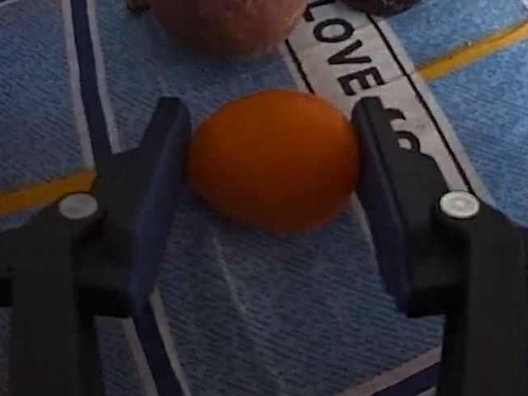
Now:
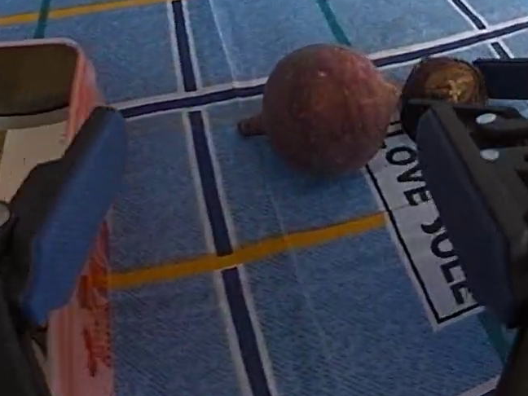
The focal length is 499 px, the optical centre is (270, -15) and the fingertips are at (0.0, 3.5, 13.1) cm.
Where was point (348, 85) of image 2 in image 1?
out of view
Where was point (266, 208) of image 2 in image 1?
[157, 106]
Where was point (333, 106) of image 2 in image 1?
out of view
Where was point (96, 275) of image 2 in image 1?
out of view
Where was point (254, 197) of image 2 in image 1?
[143, 92]
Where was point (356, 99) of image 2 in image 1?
out of view
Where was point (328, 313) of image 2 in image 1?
[239, 250]
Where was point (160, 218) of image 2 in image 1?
[30, 124]
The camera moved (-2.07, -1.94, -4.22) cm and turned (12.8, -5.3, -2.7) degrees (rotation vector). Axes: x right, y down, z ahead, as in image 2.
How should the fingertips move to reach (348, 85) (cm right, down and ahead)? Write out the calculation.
Same point in image 1: out of view, so can't triangulate
Depth ~ 16.7 cm
Right of the camera = (x - centre x) * depth / focal length = (348 - 270) * 16.7 / 499 = 2.6 cm
Down from the camera = (y - centre y) * depth / focal length = (85 - (-15)) * 16.7 / 499 = 3.3 cm
From the fingertips = (right, down, depth) - fingertips = (2.6, 3.3, 16.7) - (0.0, 3.5, 13.1) = (2.6, -0.2, 3.6) cm
Between the fingers? no
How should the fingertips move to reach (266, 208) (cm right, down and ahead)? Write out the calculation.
Same point in image 1: (157, 106)
Lens distortion: significant, but it mostly cancels in the depth
With the camera's turn undone = (157, 106) rotated by (-12.8, 5.3, 2.7) degrees = (189, 225)
Disparity in x = 189 - 266 = -77 px
Pixels from centre = 189 - 270 = -81 px
Depth = (focal length * move right - pixels from centre * move ahead) / disparity = (499 * (-2.07) - (-81) * (-4.22)) / (-77) = (-1032.93 - 341.82) / (-77) = -1374.75 / (-77) = 17.9 cm
Right of the camera ~ -0.2 cm
Down from the camera ~ 8.5 cm
From the fingertips = (right, down, depth) - fingertips = (-0.2, 8.5, 17.9) - (0.0, 3.5, 13.1) = (-0.2, 5.0, 4.8) cm
Between the fingers? no
